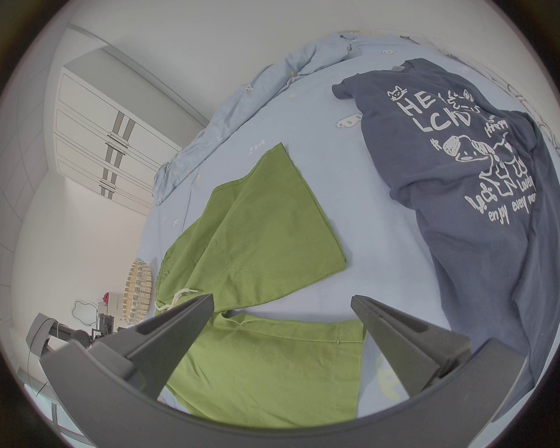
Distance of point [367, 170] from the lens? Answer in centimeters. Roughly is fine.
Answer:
17
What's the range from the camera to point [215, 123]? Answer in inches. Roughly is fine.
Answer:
21
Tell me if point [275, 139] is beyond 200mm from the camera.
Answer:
Yes.
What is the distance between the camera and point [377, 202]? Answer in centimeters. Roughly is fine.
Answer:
15
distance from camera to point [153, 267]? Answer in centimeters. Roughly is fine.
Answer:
49
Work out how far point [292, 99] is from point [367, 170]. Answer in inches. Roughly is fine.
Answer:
14
